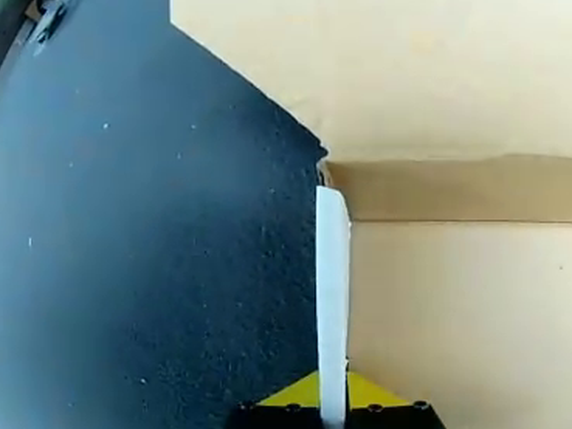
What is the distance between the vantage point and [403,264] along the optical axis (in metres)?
0.101

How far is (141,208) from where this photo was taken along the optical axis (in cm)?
14.3

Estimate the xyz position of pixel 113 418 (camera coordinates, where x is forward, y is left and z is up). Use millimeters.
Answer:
(130, 97, -102)

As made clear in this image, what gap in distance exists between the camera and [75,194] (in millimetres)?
170

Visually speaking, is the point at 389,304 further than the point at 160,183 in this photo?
No

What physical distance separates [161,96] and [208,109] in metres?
0.037

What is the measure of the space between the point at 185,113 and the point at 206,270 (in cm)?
7.5

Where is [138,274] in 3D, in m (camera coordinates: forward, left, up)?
(0.136, 0.068, -0.025)

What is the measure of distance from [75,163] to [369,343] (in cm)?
19.8

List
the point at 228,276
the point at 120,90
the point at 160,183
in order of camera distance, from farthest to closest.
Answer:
the point at 120,90, the point at 160,183, the point at 228,276

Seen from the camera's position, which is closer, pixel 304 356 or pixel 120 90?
pixel 304 356

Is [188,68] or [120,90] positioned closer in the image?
[188,68]

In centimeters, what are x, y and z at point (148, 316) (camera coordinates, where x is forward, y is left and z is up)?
(13.0, 6.2, -4.3)

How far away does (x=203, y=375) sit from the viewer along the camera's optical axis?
0.115 metres

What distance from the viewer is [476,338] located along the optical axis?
8.7 centimetres

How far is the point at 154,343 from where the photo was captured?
12.7 centimetres

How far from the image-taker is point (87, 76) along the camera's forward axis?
202 millimetres

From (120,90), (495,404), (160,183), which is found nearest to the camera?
(495,404)

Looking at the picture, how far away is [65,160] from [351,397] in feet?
0.716

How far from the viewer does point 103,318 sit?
0.142 metres

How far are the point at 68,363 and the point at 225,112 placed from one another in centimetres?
16.7

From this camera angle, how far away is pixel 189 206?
0.433 feet

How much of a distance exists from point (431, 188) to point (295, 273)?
0.174 feet
